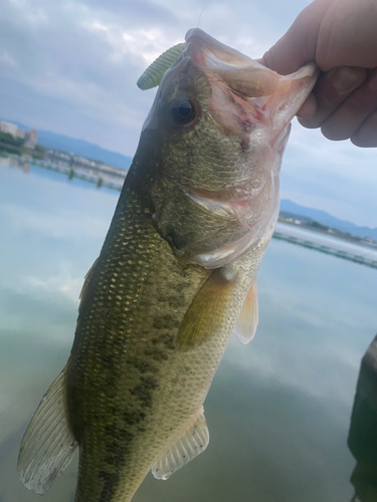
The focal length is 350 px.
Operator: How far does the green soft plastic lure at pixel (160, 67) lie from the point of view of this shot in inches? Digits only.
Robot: 7.0
